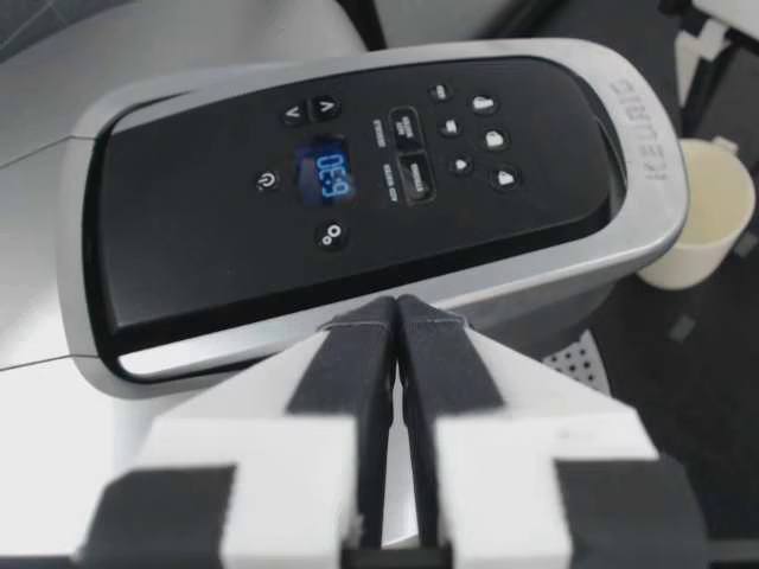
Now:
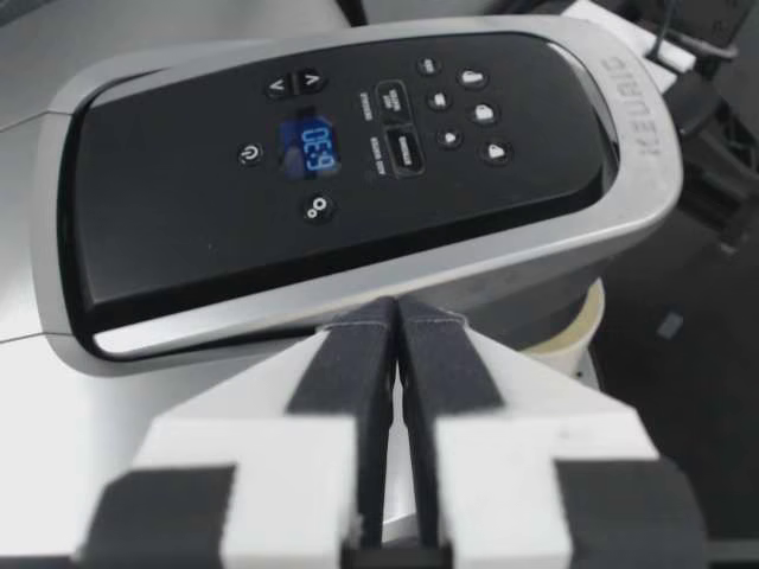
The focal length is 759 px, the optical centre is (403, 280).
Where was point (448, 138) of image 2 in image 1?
[459, 165]
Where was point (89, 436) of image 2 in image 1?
[115, 456]
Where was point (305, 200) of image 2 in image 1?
[320, 227]
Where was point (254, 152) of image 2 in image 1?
[271, 179]
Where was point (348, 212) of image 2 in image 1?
[361, 239]
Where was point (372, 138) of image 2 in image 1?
[385, 165]
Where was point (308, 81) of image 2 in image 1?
[323, 108]
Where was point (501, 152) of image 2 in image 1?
[510, 179]
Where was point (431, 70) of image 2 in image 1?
[442, 96]
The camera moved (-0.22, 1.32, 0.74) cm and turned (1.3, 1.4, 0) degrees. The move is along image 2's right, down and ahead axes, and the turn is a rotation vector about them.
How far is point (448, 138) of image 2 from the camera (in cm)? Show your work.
Same point in image 1: (459, 165)
Lens distortion: small
With the camera's turn undone = (459, 165) rotated by (-1.3, -1.4, 0) degrees = (440, 183)
Shift in y = 183 - 138 = 45 px
Pixels from centre = 183 - 280 = -97 px
Depth = (focal length * move down - pixels from centre * move ahead) / shift = (759 * 1.32 - (-97) * 0.74) / 45 = (1001.88 - (-71.78)) / 45 = 1073.66 / 45 = 23.9 cm
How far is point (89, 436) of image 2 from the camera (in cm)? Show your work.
Same point in image 1: (115, 456)
Lens distortion: small
With the camera's turn undone = (115, 456) rotated by (-1.3, -1.4, 0) degrees = (92, 476)
Shift in y = 476 - 436 = 40 px
Pixels from centre = 476 - 280 = 196 px
Depth = (focal length * move down - pixels from centre * move ahead) / shift = (759 * 1.32 - 196 * 0.74) / 40 = (1001.88 - 145.04) / 40 = 856.84 / 40 = 21.4 cm
